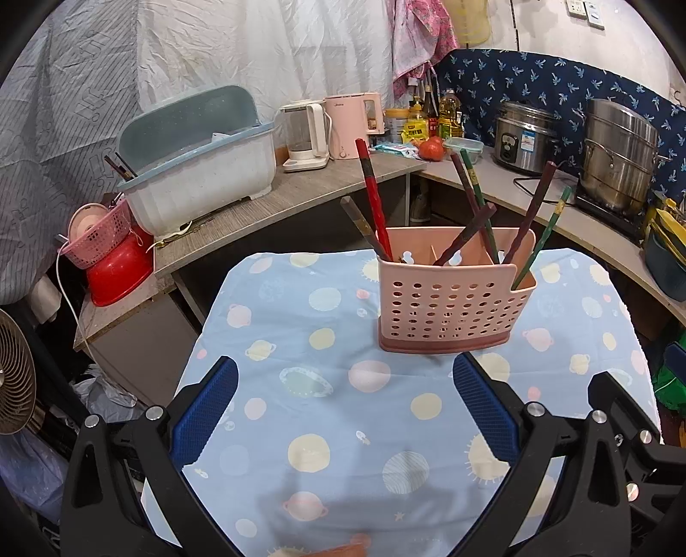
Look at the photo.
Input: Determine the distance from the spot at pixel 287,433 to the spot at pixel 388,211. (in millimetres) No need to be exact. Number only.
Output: 861
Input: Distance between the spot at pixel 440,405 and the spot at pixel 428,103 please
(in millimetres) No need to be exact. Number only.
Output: 1178
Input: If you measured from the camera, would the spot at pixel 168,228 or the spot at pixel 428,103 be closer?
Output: spot at pixel 168,228
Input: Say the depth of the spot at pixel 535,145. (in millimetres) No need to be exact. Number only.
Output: 650
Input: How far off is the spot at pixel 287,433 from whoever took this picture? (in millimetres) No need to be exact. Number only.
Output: 257
